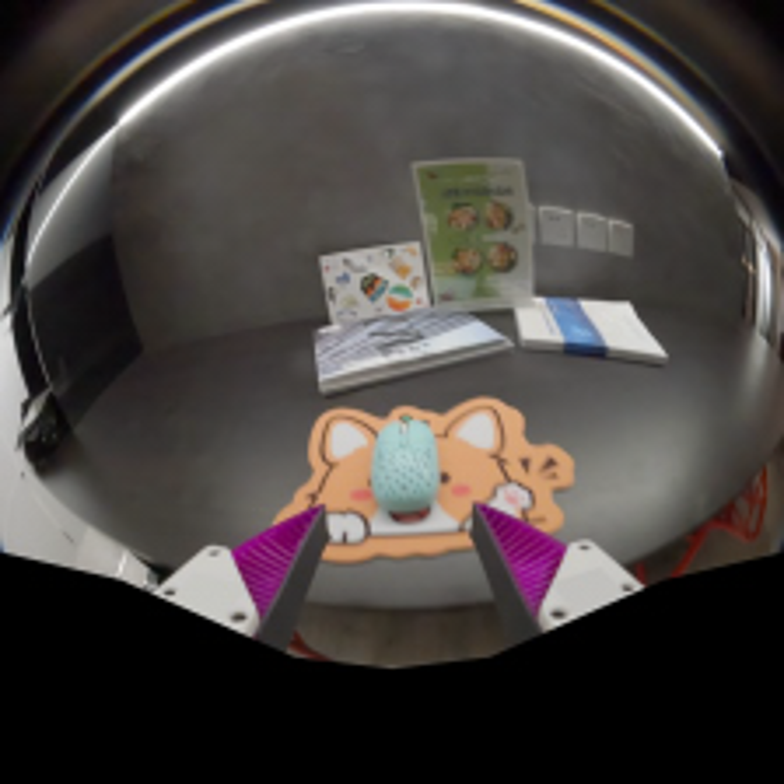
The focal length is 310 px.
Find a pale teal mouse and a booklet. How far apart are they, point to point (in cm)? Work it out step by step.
Pale teal mouse: pixel (404, 474), depth ≈ 24.2 cm
Booklet: pixel (474, 215), depth ≈ 48.4 cm
Offset in the image plane ≈ 41.7 cm
Depth offset = 48.4 − 24.2 = 24.2 cm
Total distance = √(offset in the image plane² + depth offset²) = √(41.7² + 24.2²) = 48.2 cm
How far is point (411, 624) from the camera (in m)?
0.876
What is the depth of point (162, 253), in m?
0.576
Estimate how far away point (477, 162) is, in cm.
42.3
